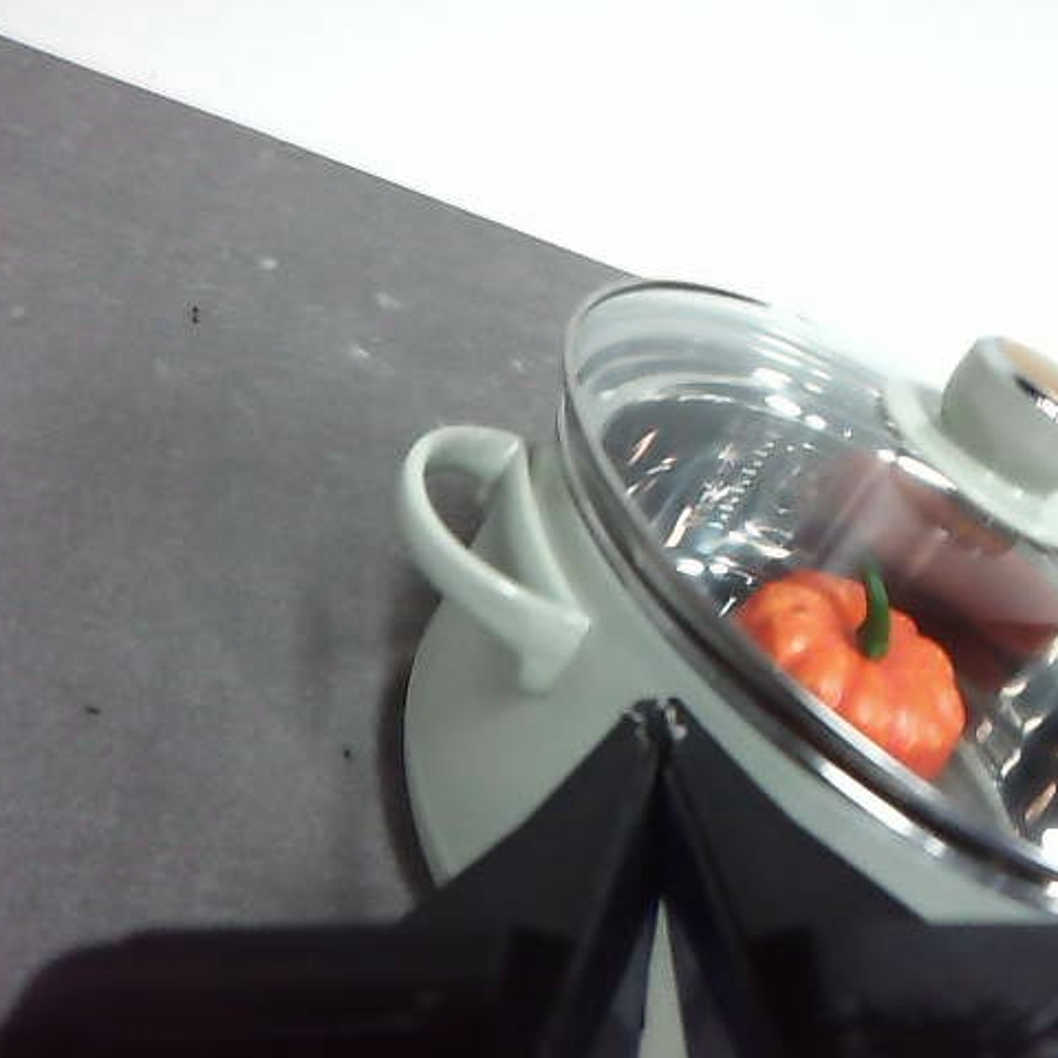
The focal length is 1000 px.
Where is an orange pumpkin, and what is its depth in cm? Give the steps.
Position in the image: (889, 677)
Endpoints: (783, 577), (953, 747)
Apparent span = √((953 − 783)² + (747 − 577)²) = 240 px
Physical span ≈ 7.2 cm
Depth = focal length × physical span / apparent span = 1000 × 7.2 / 240 = 30.0 cm
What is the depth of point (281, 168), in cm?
64.8
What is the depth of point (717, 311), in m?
0.35
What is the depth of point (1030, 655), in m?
0.37
